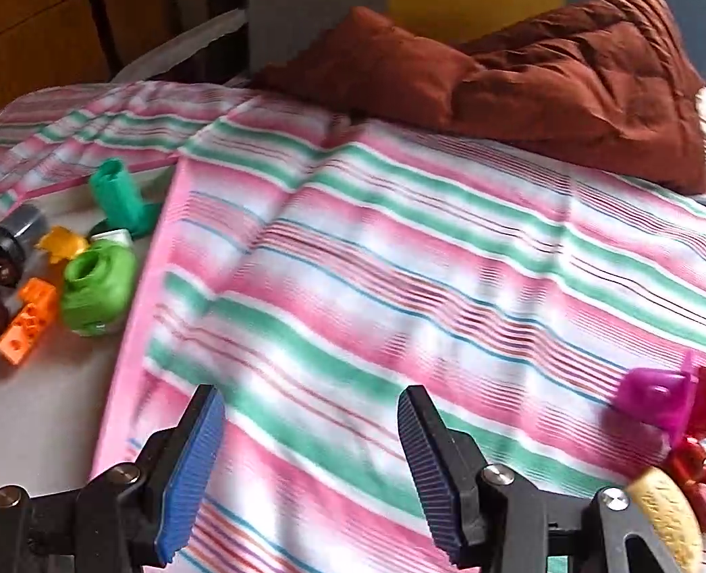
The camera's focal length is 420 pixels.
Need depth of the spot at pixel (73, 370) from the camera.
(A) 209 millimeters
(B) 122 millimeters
(A) 209 millimeters

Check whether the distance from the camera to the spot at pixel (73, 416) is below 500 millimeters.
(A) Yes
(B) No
(A) Yes

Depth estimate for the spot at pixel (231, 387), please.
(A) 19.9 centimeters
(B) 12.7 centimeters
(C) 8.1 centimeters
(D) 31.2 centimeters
(A) 19.9 centimeters

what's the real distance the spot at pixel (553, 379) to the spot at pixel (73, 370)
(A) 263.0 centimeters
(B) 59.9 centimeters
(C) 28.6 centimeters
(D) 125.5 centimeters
(C) 28.6 centimeters

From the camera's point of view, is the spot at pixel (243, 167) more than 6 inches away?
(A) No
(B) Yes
(B) Yes

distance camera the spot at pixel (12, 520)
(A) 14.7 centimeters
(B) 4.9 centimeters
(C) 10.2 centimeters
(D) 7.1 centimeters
(B) 4.9 centimeters

